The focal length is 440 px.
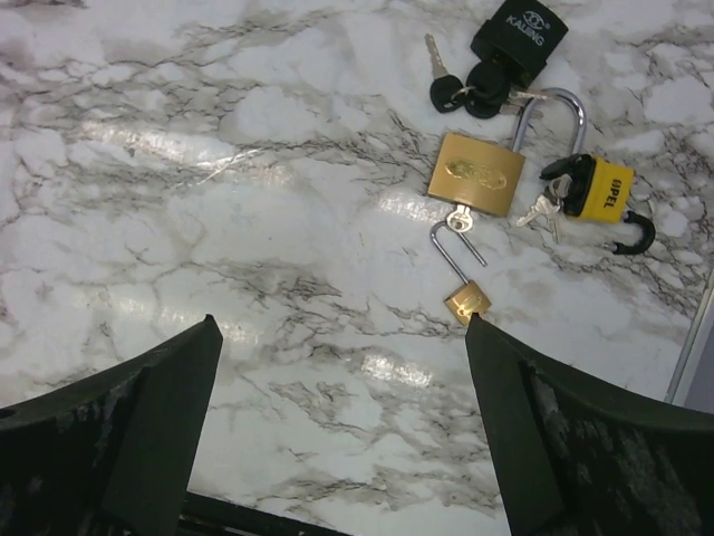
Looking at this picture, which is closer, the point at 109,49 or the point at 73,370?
the point at 109,49

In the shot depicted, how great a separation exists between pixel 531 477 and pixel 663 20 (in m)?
0.41

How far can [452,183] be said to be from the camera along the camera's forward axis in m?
0.34

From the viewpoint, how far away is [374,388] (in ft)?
1.23

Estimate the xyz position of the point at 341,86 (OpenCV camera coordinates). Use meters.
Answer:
(-0.015, -0.148, 0.352)

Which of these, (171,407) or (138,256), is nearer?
(171,407)

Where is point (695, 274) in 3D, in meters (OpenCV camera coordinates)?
(0.283, 0.003, 0.365)

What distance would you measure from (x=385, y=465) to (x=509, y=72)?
0.34 metres

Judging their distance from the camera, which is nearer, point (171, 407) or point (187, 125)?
point (171, 407)

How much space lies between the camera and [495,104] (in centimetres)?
34.0

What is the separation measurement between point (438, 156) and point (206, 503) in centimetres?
36.0

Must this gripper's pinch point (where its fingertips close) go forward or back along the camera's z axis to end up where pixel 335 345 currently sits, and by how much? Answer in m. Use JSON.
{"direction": "forward", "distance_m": 0.223}

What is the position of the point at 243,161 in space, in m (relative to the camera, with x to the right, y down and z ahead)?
(-0.095, -0.089, 0.358)

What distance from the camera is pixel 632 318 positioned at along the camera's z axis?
0.37 meters

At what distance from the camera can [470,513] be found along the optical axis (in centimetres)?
38.6

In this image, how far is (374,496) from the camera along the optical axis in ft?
1.26

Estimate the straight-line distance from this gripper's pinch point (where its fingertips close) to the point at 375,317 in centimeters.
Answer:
22.2

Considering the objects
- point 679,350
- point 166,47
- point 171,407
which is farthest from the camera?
point 679,350

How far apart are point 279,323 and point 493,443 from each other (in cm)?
27.1

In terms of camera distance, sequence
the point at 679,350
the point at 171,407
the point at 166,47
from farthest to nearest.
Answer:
the point at 679,350
the point at 166,47
the point at 171,407

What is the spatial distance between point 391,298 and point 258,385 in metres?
0.14

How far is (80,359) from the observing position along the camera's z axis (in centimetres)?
37.5

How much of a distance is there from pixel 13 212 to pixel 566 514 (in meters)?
0.44

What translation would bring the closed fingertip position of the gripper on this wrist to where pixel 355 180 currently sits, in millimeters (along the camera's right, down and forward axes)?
(2, -93, 210)

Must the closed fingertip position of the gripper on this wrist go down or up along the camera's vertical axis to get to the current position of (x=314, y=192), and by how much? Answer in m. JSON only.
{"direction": "up", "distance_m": 0.083}

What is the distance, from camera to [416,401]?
0.38 m

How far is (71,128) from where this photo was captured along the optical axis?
14.01 inches
